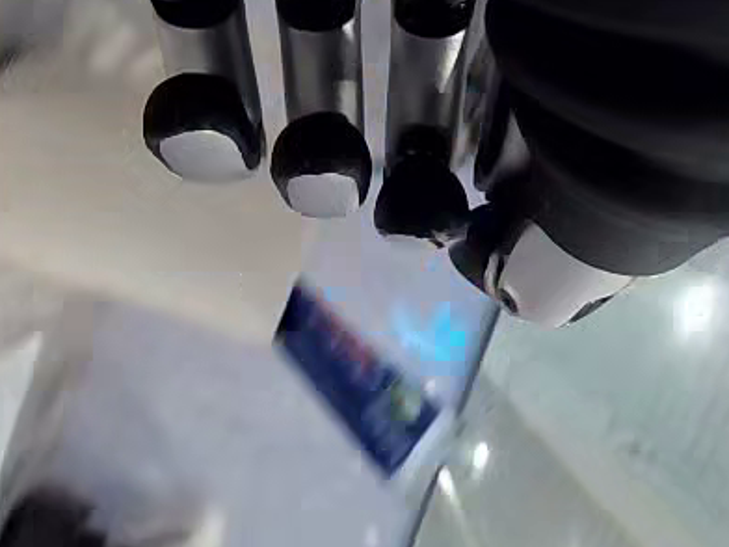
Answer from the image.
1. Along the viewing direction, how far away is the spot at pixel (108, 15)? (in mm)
Around 247 mm.
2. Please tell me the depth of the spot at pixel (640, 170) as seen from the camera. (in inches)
Around 2.4 in.
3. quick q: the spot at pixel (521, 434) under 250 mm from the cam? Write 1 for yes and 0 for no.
0
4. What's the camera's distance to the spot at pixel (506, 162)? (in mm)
Around 91 mm.
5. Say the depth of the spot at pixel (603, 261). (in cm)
Around 7.9 cm.
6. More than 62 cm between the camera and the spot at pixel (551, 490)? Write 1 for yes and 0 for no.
0
